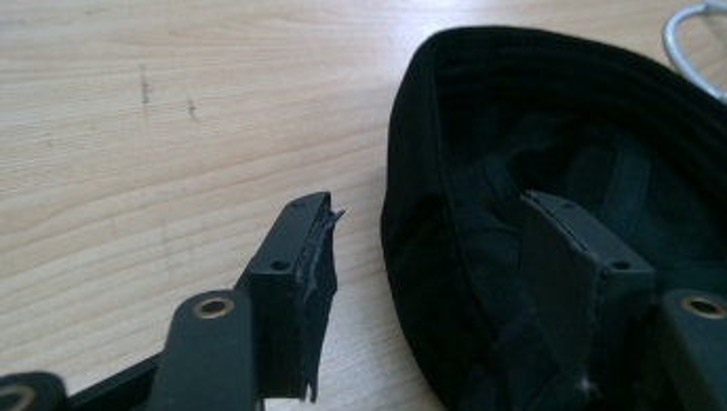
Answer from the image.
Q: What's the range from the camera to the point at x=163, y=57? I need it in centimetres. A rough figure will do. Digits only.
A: 25
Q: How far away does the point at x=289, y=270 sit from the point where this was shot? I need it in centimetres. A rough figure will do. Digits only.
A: 7
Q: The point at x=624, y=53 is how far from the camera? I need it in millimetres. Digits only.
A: 197
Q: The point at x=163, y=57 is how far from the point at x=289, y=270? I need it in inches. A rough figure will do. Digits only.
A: 9
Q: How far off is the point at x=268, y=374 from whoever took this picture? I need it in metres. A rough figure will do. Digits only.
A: 0.08
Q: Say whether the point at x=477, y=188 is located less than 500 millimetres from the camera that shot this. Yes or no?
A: Yes.
